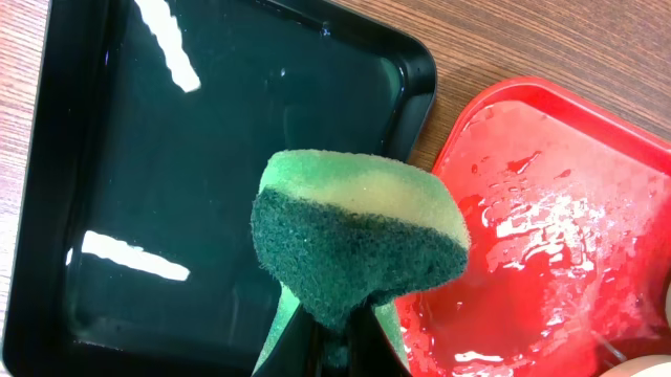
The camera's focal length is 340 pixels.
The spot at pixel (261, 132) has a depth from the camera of 216 mm.
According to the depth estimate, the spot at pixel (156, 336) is 247 mm from the camera.
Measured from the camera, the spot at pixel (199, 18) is 193 mm away.
